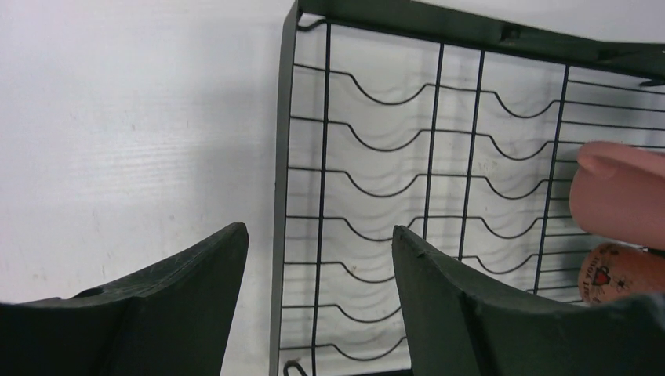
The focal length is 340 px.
how far ahead of the gripper tips is the rack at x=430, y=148 along its axis
Options: 5 inches | 3 inches
5 inches

Tell me the distance from the viewpoint to the pink mug.
Options: 11 inches | 26 inches | 17 inches | 41 inches
11 inches

Say whether the arm needs to shift left or right to align with the rack.
Options: left | right
right

